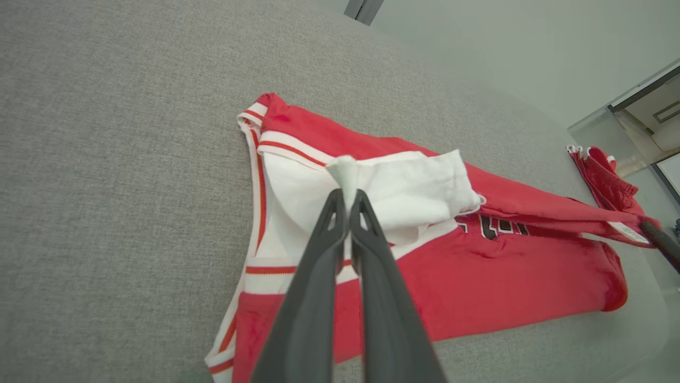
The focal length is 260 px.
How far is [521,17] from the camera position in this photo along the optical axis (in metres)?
0.657

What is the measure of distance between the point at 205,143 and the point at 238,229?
0.062 m

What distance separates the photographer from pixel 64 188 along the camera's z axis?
4.97 inches

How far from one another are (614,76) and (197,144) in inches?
50.00

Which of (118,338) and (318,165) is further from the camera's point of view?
(318,165)

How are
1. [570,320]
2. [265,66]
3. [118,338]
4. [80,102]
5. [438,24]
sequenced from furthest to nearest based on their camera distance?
[438,24]
[570,320]
[265,66]
[80,102]
[118,338]

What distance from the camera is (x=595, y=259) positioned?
299mm

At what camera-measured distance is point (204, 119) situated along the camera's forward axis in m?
0.176

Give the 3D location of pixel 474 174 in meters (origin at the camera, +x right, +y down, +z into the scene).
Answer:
(0.137, -0.007, 0.262)

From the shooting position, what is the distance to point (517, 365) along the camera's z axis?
0.211 meters

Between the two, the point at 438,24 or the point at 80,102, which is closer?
the point at 80,102

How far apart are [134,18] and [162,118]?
10.2 cm

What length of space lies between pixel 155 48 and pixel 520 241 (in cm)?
36.7

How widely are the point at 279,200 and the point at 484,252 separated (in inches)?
7.34

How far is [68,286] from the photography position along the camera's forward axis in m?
0.112

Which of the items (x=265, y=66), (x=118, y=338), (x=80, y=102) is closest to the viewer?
(x=118, y=338)

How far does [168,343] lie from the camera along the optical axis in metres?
0.121

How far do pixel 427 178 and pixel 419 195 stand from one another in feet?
0.036

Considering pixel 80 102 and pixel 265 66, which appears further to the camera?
pixel 265 66

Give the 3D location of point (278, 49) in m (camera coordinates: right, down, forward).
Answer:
(-0.059, -0.125, 0.243)

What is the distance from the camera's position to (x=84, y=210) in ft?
0.414

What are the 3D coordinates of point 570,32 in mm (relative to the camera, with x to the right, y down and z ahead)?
(651, -422, 696)

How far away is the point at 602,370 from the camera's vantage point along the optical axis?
26.8cm
